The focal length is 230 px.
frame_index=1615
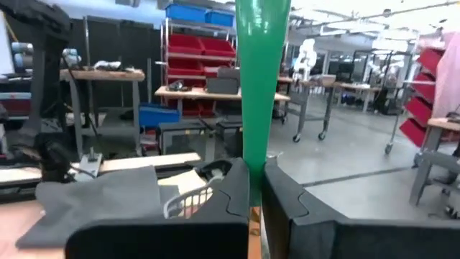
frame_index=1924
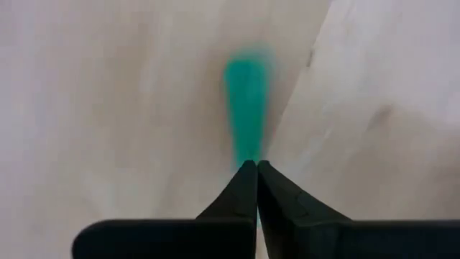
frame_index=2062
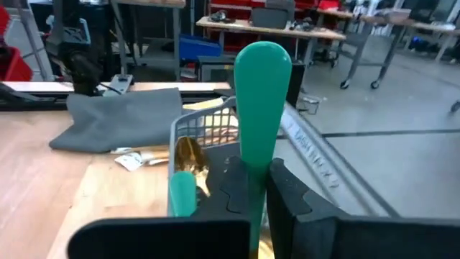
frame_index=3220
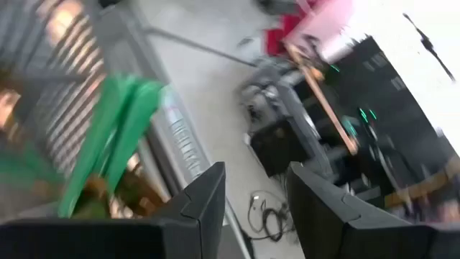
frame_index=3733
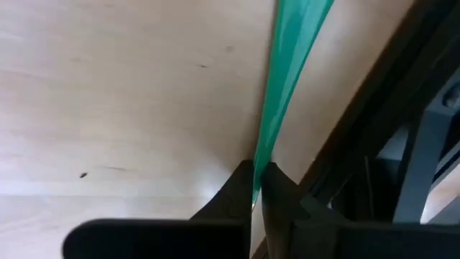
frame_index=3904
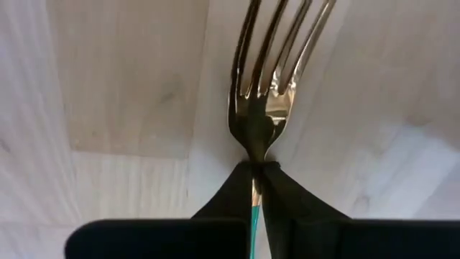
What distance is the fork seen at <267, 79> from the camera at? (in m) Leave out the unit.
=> 0.08
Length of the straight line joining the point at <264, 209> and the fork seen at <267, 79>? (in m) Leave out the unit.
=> 0.05
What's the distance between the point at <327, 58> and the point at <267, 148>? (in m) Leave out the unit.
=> 0.04
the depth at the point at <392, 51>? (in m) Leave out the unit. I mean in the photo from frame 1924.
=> 0.12
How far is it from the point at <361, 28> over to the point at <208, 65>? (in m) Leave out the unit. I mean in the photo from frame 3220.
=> 1.80
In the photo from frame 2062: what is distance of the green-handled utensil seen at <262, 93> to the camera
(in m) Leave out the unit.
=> 0.09
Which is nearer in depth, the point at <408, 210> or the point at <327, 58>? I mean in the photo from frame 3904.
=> point at <327, 58>
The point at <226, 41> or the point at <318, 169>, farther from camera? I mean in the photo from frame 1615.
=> point at <226, 41>
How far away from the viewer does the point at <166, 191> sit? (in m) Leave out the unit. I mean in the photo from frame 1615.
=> 0.54
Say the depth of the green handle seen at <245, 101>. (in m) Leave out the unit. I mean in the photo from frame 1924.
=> 0.13
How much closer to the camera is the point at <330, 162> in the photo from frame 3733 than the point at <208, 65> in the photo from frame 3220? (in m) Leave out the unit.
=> 2.46
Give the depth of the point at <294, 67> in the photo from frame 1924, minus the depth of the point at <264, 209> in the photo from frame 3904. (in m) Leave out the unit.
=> 0.04
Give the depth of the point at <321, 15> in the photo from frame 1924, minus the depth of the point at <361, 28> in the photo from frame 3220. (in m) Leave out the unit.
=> -2.50
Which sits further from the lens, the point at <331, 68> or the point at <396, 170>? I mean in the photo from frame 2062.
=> point at <331, 68>
